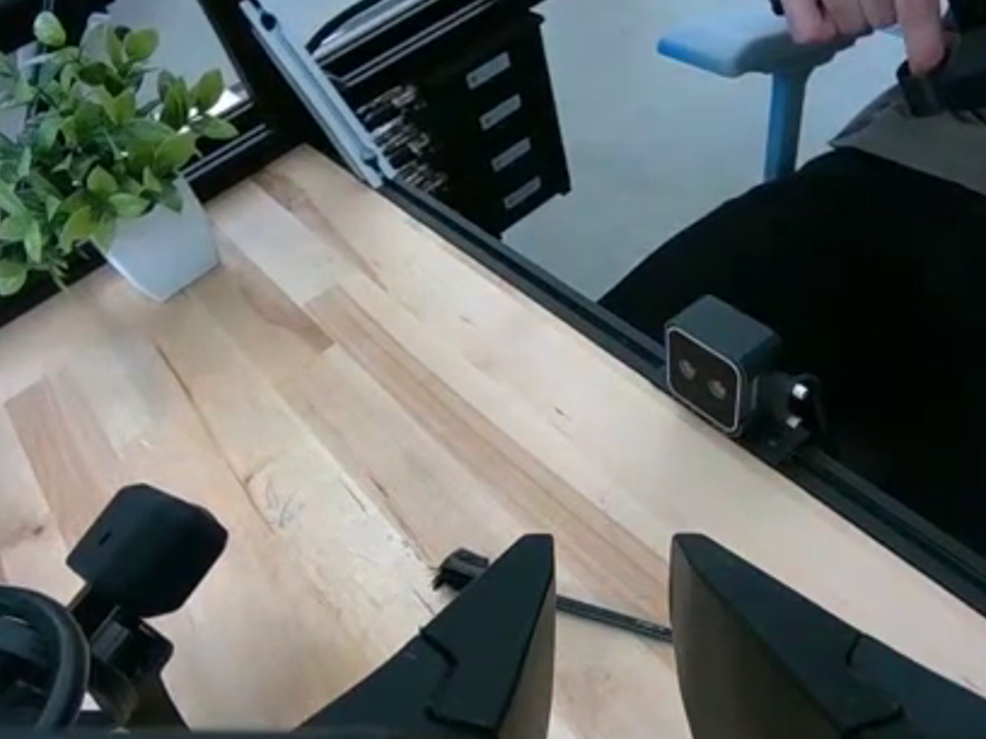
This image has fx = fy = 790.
What's the remaining forward stroke to the green plant? Still 35.0 centimeters.
The green plant, left or right of the fingertips, and how much? Looks like 27.1 centimeters left.
